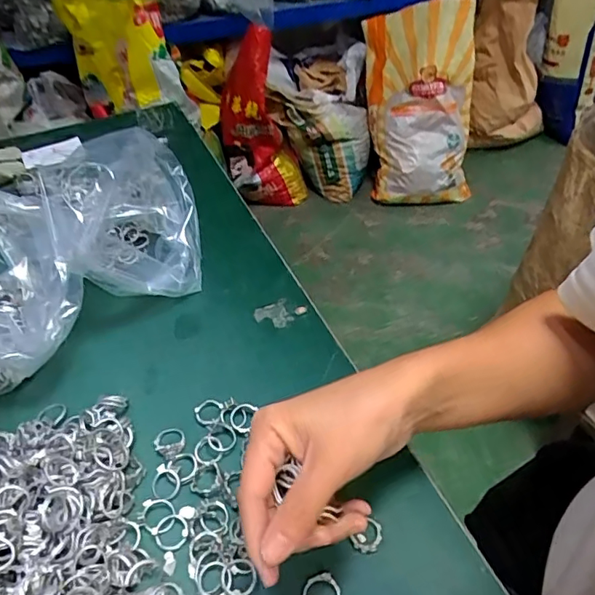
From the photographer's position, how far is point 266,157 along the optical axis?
1.801 metres

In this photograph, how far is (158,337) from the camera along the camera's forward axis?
1.480 feet

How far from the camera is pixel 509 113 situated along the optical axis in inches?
79.32

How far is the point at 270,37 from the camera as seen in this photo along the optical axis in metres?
1.611

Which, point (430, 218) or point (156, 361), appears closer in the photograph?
point (156, 361)

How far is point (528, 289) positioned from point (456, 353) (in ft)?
2.419

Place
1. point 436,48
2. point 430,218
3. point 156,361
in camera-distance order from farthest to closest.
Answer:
1. point 430,218
2. point 436,48
3. point 156,361

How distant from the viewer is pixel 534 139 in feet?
7.014

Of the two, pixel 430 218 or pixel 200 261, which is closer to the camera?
pixel 200 261

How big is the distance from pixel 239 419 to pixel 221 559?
10.1 centimetres

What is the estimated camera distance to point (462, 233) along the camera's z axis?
1.756 metres

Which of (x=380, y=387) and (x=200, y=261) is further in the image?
(x=200, y=261)

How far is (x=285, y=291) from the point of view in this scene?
47.8 centimetres

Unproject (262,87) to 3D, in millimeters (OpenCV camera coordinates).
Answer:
(-110, -654, 1608)

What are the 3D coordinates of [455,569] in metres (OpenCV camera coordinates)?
(0.096, 0.165, 0.313)

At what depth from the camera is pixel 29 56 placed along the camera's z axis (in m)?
1.453

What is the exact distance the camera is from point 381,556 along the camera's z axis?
31.1cm

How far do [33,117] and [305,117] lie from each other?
84.4 cm

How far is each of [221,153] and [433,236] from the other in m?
0.783

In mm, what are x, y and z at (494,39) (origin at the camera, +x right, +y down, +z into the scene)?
(717, -939, 1879)

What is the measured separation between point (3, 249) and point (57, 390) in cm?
14.2

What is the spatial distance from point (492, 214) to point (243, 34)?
40.00 inches

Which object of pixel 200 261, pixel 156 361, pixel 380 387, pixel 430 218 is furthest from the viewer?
pixel 430 218
